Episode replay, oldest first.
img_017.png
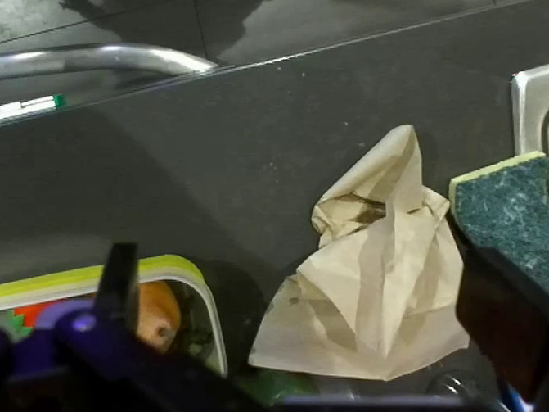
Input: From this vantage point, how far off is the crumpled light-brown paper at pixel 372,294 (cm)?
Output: 42.5
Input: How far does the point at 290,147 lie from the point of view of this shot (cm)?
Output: 46.6
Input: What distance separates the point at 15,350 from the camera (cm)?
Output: 10.7
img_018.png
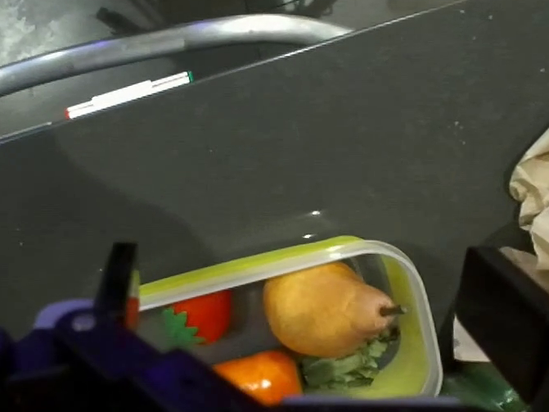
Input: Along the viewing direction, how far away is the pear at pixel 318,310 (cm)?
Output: 34.5
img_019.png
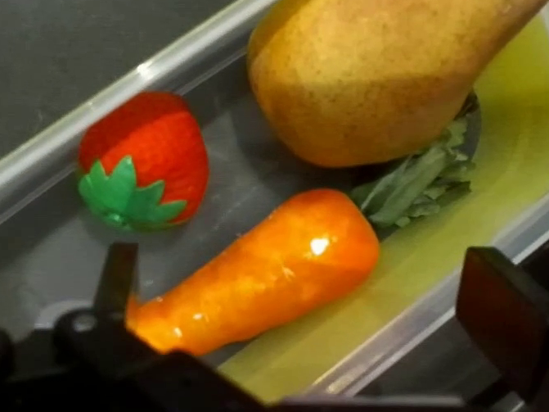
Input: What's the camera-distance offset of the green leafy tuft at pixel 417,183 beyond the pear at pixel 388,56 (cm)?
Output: 6.2
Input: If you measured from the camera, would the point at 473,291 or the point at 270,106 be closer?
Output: point at 473,291
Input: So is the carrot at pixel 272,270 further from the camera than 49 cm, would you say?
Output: No
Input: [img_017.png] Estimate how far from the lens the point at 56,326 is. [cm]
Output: 11.0
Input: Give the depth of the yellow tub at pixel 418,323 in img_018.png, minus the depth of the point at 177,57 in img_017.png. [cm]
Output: -14.6
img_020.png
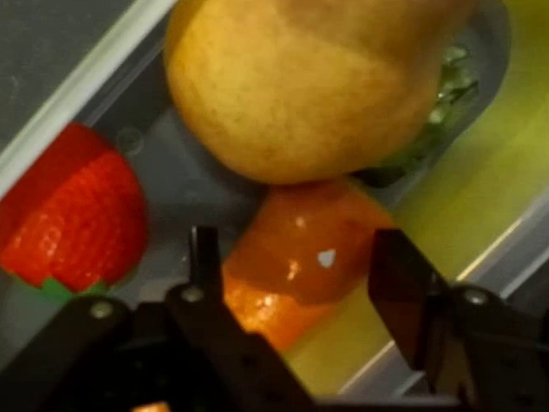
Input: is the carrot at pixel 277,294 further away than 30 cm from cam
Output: No
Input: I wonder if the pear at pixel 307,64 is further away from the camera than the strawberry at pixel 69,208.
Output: No
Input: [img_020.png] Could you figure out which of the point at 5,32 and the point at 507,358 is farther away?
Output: point at 5,32
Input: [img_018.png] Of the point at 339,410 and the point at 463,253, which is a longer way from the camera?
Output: point at 463,253
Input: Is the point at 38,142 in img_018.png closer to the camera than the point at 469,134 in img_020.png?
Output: No
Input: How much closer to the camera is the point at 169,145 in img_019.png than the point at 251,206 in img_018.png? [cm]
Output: 23.7
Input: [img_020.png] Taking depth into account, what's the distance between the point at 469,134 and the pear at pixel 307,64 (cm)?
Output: 10.1
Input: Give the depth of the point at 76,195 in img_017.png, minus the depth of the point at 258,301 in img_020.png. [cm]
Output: 27.5
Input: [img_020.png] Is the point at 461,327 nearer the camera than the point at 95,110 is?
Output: Yes
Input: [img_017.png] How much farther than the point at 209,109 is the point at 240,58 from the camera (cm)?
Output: 86.2
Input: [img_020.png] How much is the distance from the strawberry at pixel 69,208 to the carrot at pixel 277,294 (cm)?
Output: 6.5
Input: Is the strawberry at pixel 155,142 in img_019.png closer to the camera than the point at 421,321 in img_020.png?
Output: No
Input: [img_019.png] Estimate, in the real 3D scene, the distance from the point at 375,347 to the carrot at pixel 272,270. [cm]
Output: 4.0
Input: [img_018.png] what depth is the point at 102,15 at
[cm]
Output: 122.5
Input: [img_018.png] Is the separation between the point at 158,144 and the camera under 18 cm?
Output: No
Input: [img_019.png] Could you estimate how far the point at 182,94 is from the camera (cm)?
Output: 22.4
